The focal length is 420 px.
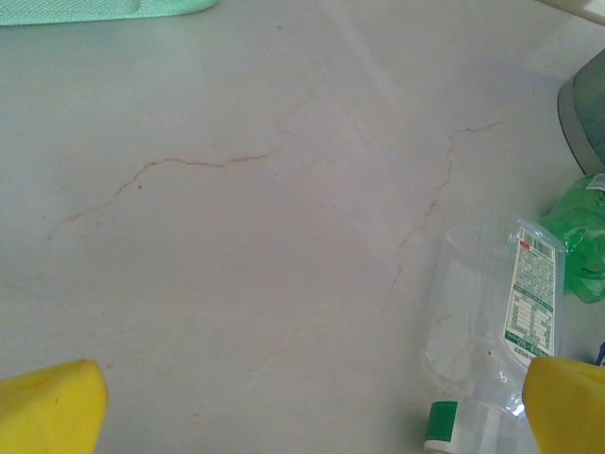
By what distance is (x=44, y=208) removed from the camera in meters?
0.195

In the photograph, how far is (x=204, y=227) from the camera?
0.729 ft

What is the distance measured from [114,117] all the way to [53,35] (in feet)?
0.201

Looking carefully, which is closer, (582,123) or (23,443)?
(23,443)

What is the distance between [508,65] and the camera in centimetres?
41.8

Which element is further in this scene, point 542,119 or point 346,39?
point 542,119

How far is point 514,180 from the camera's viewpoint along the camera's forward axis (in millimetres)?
343

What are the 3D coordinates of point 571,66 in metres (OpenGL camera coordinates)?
(0.311, 0.186, -0.474)

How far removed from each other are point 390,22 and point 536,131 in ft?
0.556

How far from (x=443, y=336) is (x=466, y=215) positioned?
9.9 centimetres

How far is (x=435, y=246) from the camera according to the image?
0.915ft

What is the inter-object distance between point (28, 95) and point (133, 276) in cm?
11.2

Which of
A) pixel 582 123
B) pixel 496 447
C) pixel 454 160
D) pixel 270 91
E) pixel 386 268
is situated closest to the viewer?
pixel 496 447

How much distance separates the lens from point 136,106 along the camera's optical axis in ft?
0.774

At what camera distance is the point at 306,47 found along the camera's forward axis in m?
0.312

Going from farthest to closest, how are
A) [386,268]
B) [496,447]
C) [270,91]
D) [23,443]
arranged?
[270,91]
[386,268]
[496,447]
[23,443]

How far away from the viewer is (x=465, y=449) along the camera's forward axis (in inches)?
7.31

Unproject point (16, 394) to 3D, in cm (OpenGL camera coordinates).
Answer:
(-5.1, -3.0, -7.5)

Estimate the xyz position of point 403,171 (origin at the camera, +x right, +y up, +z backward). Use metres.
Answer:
(0.072, 0.039, -0.297)

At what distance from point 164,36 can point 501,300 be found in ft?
0.824

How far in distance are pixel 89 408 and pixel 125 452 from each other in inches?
3.88

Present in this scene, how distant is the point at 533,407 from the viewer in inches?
3.54

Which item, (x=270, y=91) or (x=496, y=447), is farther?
(x=270, y=91)
